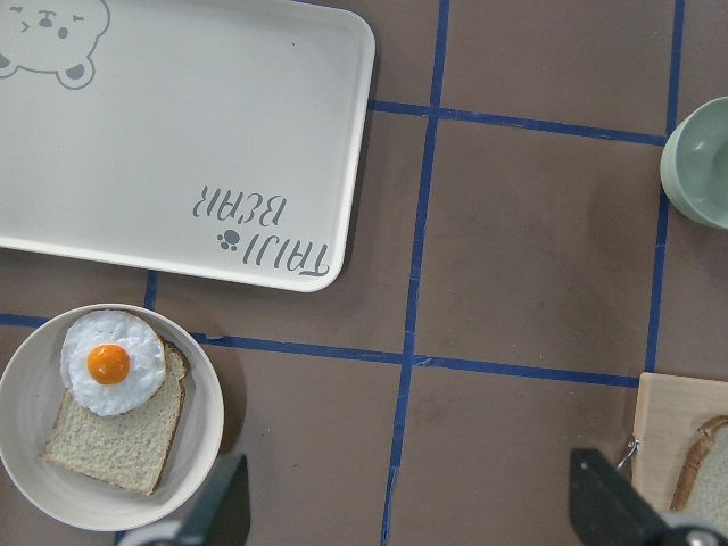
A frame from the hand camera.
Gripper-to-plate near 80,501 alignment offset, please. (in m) The offset is 0.270 m to the left and 0.175 m down.
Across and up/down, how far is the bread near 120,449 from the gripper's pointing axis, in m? The sideways and vertical offset from the gripper's axis to the bread near 120,449 is 0.232 m to the left and 0.127 m down.
